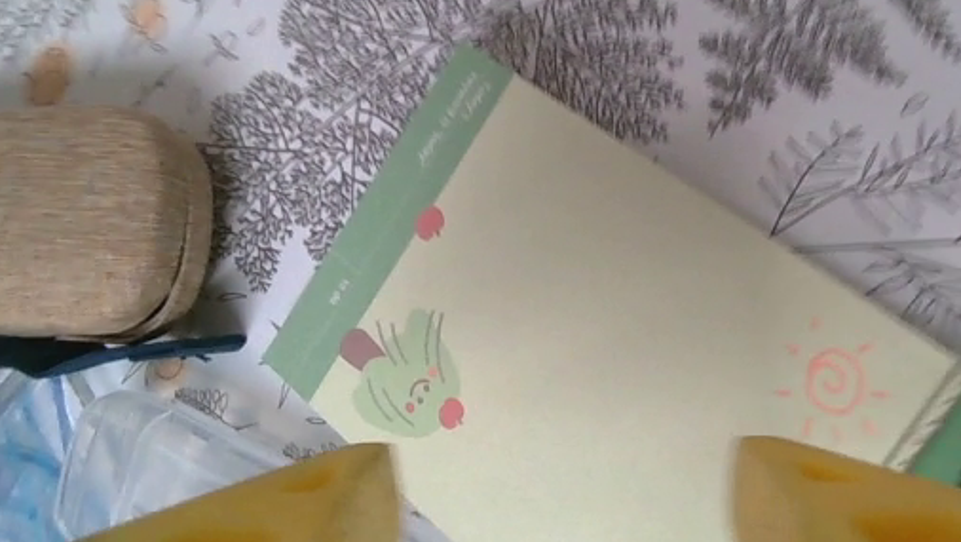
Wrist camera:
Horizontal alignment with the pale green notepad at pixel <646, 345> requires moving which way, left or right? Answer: Right.
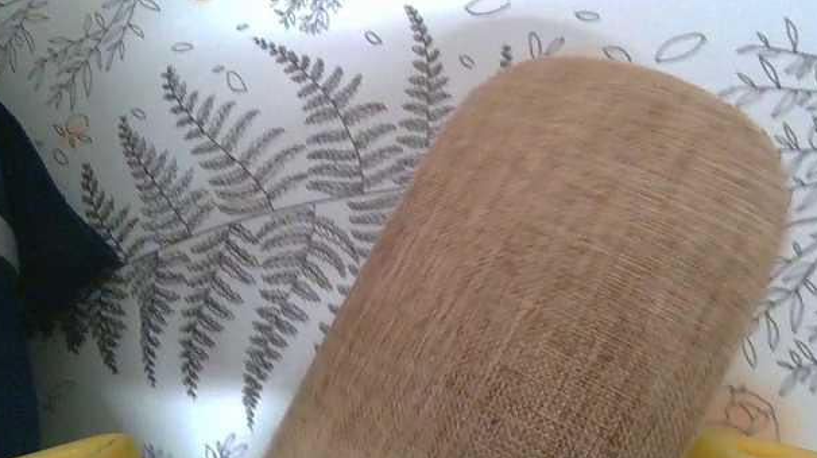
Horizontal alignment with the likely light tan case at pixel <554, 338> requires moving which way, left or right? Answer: Right.
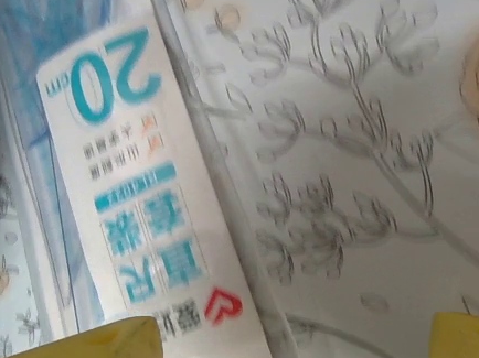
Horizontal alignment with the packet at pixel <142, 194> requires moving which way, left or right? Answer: Left.
